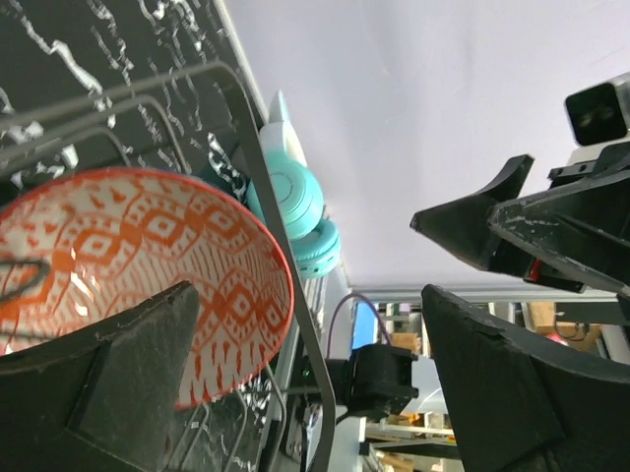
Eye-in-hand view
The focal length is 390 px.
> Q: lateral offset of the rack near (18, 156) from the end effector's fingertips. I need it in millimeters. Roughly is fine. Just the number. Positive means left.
+142
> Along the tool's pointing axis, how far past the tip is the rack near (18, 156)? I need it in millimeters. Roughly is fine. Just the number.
65
